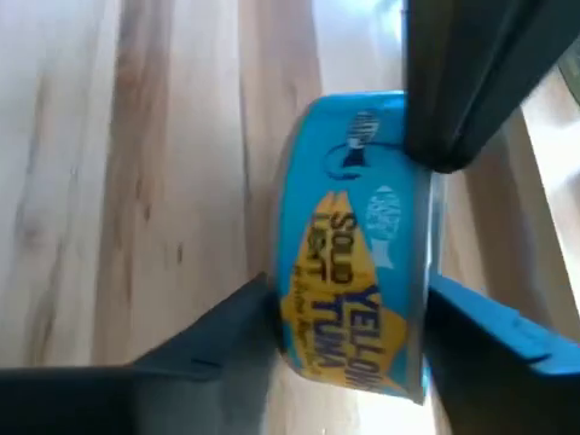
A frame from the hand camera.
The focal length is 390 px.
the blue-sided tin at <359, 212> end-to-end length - 2.7 inches
